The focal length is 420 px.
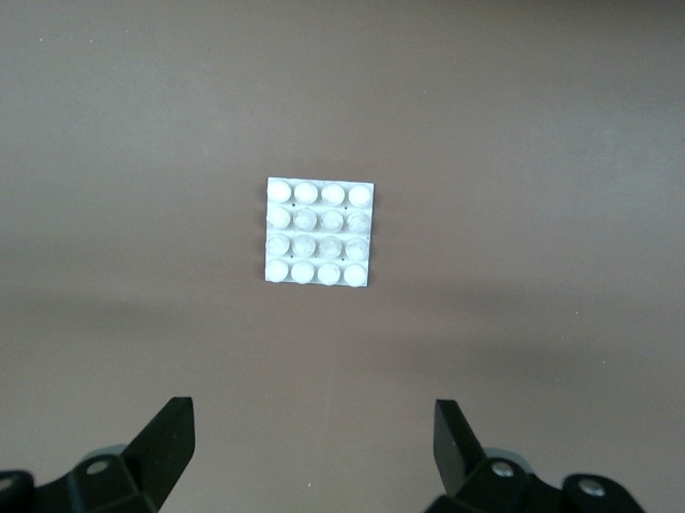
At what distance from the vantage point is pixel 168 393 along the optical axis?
54.6 centimetres

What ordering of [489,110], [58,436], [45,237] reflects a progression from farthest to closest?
[58,436] > [45,237] > [489,110]

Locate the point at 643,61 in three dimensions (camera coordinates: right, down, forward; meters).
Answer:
(0.340, -0.225, 0.468)

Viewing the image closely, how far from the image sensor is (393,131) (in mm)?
486

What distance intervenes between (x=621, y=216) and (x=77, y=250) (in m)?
0.67

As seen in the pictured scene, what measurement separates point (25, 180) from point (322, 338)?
414 millimetres

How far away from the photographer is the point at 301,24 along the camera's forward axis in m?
0.47

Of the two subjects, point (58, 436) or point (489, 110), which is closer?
point (489, 110)

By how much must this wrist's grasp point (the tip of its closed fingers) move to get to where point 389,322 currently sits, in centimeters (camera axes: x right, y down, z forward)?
(6.6, 2.1, 36.1)

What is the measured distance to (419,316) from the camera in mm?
523

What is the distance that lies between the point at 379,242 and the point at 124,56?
369mm

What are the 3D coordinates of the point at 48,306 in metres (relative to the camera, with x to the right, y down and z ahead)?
(-0.381, 0.062, 0.527)

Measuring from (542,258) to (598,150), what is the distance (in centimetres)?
14.2

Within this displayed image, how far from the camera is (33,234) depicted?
1.679ft

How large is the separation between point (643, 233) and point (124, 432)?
716mm

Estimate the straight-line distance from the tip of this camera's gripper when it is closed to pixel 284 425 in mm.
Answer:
426

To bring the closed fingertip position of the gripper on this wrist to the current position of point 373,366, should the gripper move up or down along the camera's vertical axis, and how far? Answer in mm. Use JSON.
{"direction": "down", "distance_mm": 80}

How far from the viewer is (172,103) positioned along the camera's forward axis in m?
0.48

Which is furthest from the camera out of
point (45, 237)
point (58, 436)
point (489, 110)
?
point (58, 436)

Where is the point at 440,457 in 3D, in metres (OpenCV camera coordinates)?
(0.033, 0.070, 0.145)

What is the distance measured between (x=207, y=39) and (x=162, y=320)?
1.132ft

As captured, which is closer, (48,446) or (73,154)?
(73,154)

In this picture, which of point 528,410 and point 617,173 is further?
point 528,410

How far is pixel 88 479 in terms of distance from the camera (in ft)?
0.34

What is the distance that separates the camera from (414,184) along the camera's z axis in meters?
0.50

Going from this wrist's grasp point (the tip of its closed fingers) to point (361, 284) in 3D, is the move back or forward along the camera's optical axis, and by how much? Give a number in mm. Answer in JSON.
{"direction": "forward", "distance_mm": 346}

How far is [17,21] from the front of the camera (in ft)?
1.55
